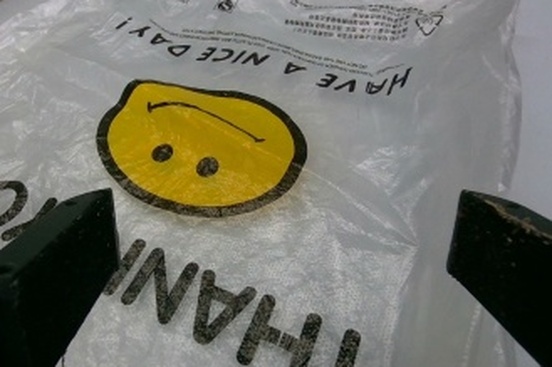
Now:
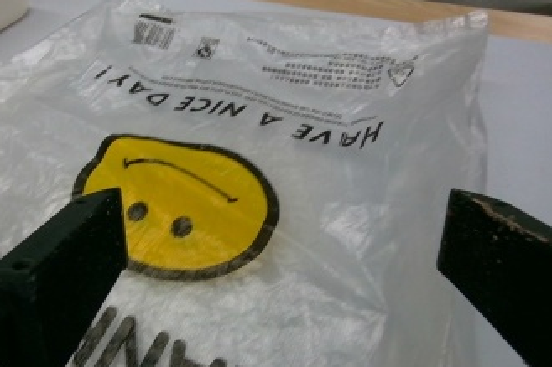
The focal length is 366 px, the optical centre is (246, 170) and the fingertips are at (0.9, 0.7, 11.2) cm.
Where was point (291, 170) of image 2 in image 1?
[317, 114]
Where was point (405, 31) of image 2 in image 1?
out of view
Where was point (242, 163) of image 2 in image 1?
[267, 108]
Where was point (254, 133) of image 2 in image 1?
[278, 80]
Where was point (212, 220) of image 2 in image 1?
[239, 159]
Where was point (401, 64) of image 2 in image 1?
[429, 14]
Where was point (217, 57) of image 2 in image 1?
[238, 10]
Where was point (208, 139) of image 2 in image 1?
[232, 86]
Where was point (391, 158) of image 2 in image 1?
[421, 100]
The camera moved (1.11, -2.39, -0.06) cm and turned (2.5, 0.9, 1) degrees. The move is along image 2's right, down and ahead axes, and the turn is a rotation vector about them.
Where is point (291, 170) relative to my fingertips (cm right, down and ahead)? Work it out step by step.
Match in image 1: (317, 114)
Lens distortion: small
Without the rotation = (317, 114) rotated by (-2.5, -0.9, -1) degrees = (310, 129)
Disparity in y = 129 − 170 = -41 px
Pixels from centre = 129 − 170 = -41 px
Depth = (focal length × move down − pixels from centre × move ahead) ÷ disparity = (366 × (-2.39) − (-41) × (-0.06)) ÷ (-41) = (-874.74 − 2.46) ÷ (-41) = -877.2 ÷ (-41) = 21.4 cm
Right of the camera = (x − centre x) × depth ÷ focal length = (291 − 246) × 21.4 ÷ 366 = 2.6 cm
Down from the camera = (y − centre y) × depth ÷ focal length = (170 − 170) × 21.4 ÷ 366 = 0.0 cm
From the fingertips = (right, down, depth) − fingertips = (2.6, 0.0, 21.4) − (0.9, 0.7, 11.2) = (1.7, -0.7, 10.2) cm
Between the fingers? no
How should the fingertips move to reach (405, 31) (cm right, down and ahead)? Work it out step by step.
Match in image 1: out of view, so can't triangulate
Estimated depth ≈ 28.8 cm
Right of the camera ≈ 12.6 cm
Down from the camera ≈ -11.1 cm
From the fingertips = (right, down, depth) − fingertips = (12.6, -11.1, 28.8) − (0.9, 0.7, 11.2) = (11.7, -11.8, 17.6) cm
Between the fingers? no
